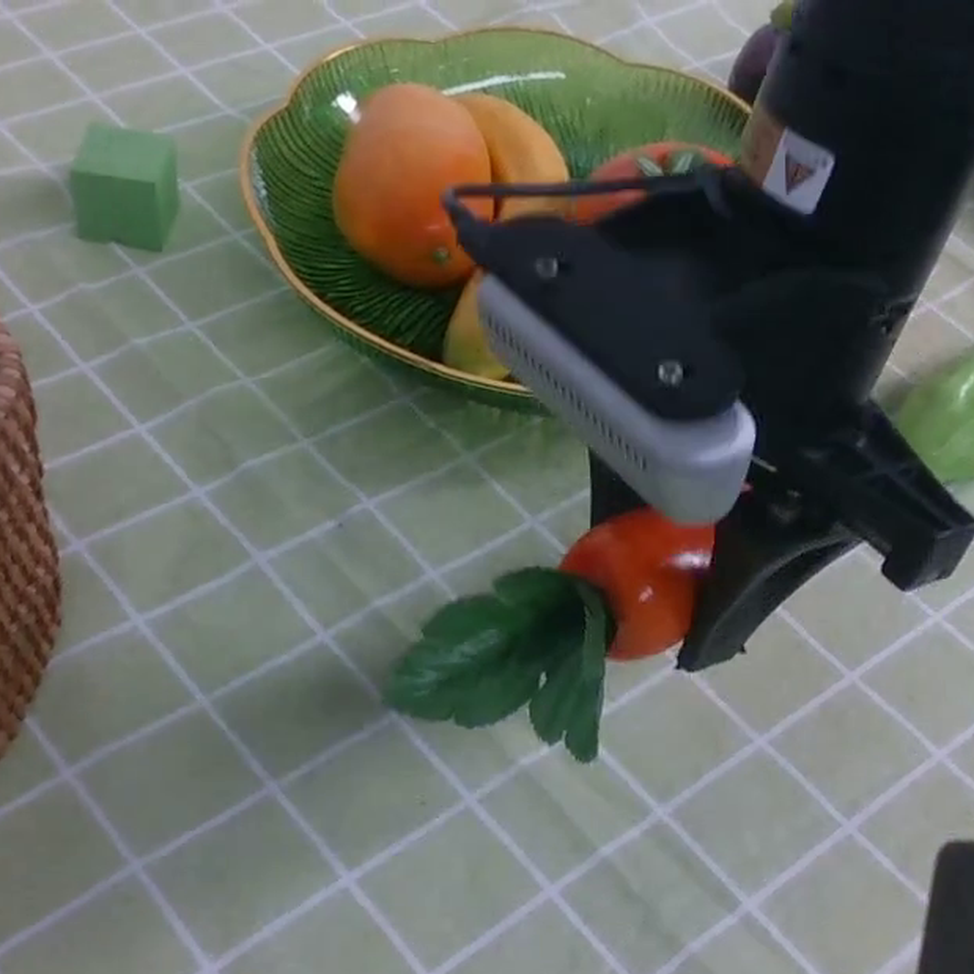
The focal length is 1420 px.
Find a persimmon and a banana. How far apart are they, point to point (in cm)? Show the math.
Persimmon: pixel (419, 151), depth ≈ 55.8 cm
Banana: pixel (531, 154), depth ≈ 58.4 cm
Offset across the image ≈ 4.5 cm
Depth offset = 58.4 - 55.8 = 2.6 cm
Straight-line distance = √(offset across the image² + depth offset²) = √(4.5² + 2.6²) = 5.2 cm
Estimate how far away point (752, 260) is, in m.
0.35
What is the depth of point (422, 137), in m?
0.56
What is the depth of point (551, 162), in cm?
58.6
